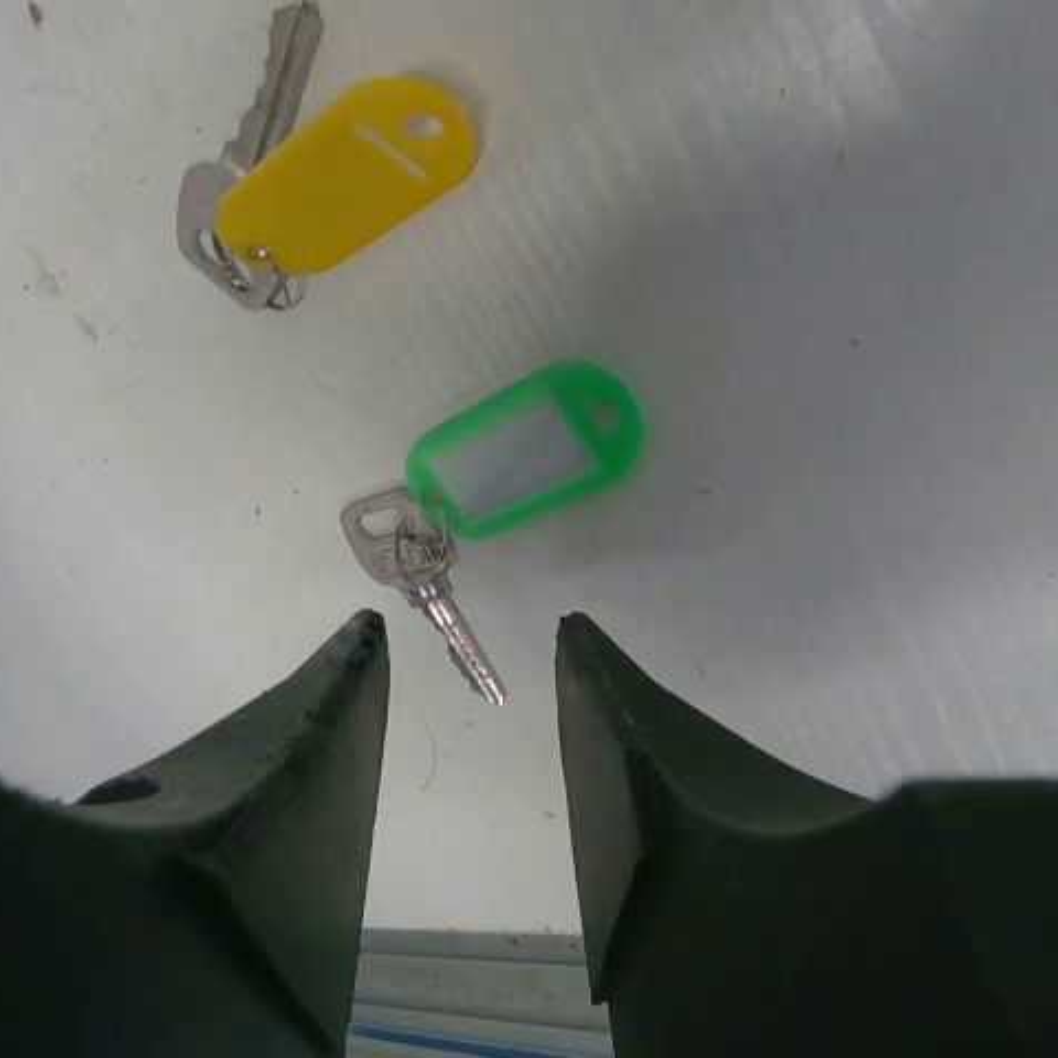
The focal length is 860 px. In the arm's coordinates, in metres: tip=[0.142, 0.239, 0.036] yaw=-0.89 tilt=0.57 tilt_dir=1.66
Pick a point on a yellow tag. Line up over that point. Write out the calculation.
Yellow tag: at (393, 144)
Where the gripper would land: (525, 574)
Error right in the picture ≈ -0.018 m
Error up in the picture ≈ 0.076 m
Picture right, in the arm's axes = (cos(yaw), sin(yaw)) = (cos(-0.89), sin(-0.89)) = (0.629, -0.777)
Picture up, in the arm's axes = (-sin(yaw), cos(yaw)) = (0.777, 0.629)
Move = error right × picture right + error up × picture up = -0.018 × (0.629, -0.777) + 0.076 × (0.777, 0.629) = (0.048, 0.062) m
Target = tip + move = (0.142, 0.239) + (0.048, 0.062) = (0.190, 0.301) m
Length of the move = √(0.048² + 0.062²) = 0.078 m
Lined up already (within 0.02 m)? 0.078 ≥ 0.02, so no
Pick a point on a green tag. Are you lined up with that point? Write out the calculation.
Green tag: at (554, 439)
Where the gripper would land: (525, 574)
Error right in the picture ≈ 0.005 m
Error up in the picture ≈ 0.030 m
Picture right, in the arm's axes = (cos(yaw), sin(yaw)) = (cos(-0.89), sin(-0.89)) = (0.629, -0.777)
Picture up, in the arm's axes = (-sin(yaw), cos(yaw)) = (0.777, 0.629)
Move = error right × picture right + error up × picture up = 0.005 × (0.629, -0.777) + 0.030 × (0.777, 0.629) = (0.026, 0.015) m
Target = tip + move = (0.142, 0.239) + (0.026, 0.015) = (0.168, 0.254) m
Length of the move = √(0.026² + 0.015²) = 0.030 m
Lined up (within 0.02 m)? 0.030 ≥ 0.02, so no
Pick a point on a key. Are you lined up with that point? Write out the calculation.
Key: at (406, 556)
Where the gripper would land: (525, 574)
Error right in the picture ≈ -0.027 m
Error up in the picture ≈ -0.004 m
Picture right, in the arm's axes = (cos(yaw), sin(yaw)) = (cos(-0.89), sin(-0.89)) = (0.629, -0.777)
Picture up, in the arm's axes = (-sin(yaw), cos(yaw)) = (0.777, 0.629)
Move = error right × picture right + error up × picture up = -0.027 × (0.629, -0.777) + (-0.004) × (0.777, 0.629) = (-0.020, 0.018) m
Target = tip + move = (0.142, 0.239) + (-0.020, 0.018) = (0.122, 0.257) m
Length of the move = √((-0.020)² + 0.018²) = 0.027 m
Lined up (within 0.02 m)? 0.027 ≥ 0.02, so no
